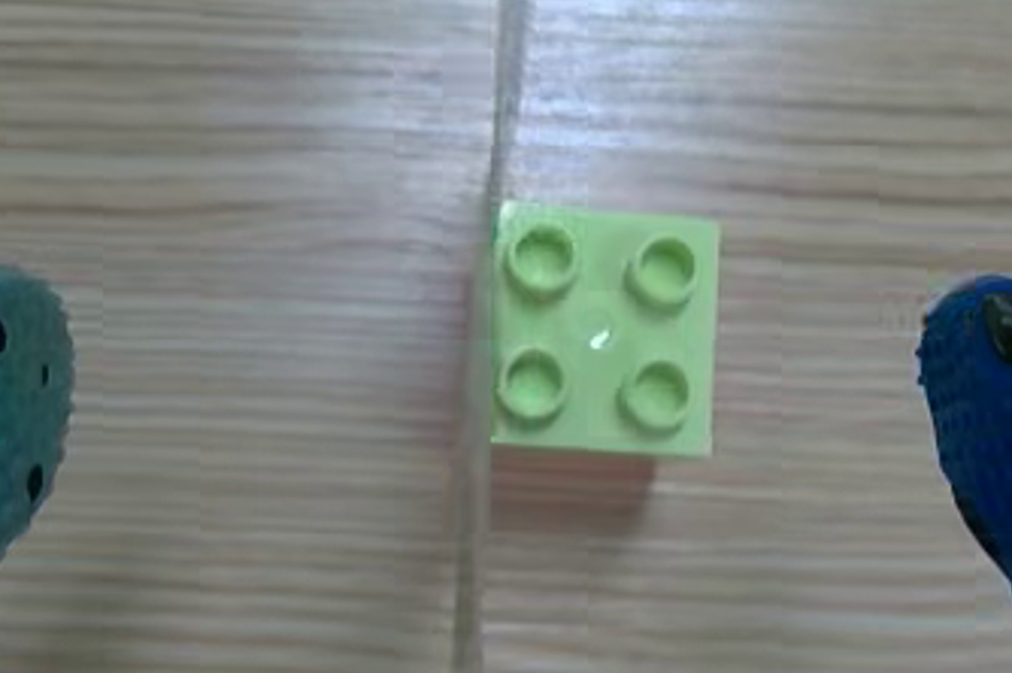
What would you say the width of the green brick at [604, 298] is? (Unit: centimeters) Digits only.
2.9

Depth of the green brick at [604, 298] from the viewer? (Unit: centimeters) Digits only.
15.8

